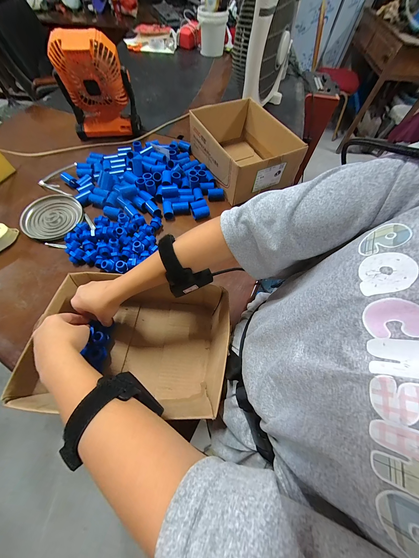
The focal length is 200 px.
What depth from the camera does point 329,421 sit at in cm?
13.2

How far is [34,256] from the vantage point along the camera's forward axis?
0.472 metres

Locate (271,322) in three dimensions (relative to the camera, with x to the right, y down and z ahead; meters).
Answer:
(0.067, 0.047, 0.216)

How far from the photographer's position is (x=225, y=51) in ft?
3.395

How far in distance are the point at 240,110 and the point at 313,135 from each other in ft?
2.345

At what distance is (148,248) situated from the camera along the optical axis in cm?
47.7

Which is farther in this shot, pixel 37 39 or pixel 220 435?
pixel 37 39

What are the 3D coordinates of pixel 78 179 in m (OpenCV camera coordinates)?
(-0.377, -0.287, 0.571)

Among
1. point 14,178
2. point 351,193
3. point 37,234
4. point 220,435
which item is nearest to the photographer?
point 351,193

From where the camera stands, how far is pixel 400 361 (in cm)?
12.0

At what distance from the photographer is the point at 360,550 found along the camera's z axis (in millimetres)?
93

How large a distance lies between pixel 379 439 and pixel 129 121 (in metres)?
0.908

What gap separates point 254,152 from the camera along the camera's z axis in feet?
2.251

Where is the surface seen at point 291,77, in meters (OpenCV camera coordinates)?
(0.387, -0.951, 0.931)

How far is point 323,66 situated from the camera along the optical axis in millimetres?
1742

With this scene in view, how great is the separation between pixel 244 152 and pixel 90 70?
483 mm

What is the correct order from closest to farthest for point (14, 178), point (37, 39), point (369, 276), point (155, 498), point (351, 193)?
point (155, 498)
point (369, 276)
point (351, 193)
point (14, 178)
point (37, 39)

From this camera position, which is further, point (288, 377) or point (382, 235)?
point (288, 377)

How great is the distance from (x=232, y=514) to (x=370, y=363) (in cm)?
11.8

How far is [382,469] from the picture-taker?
9.8 centimetres

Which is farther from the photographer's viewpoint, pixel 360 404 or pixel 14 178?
pixel 14 178

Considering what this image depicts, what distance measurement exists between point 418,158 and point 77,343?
36.8 cm

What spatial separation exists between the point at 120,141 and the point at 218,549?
911 mm
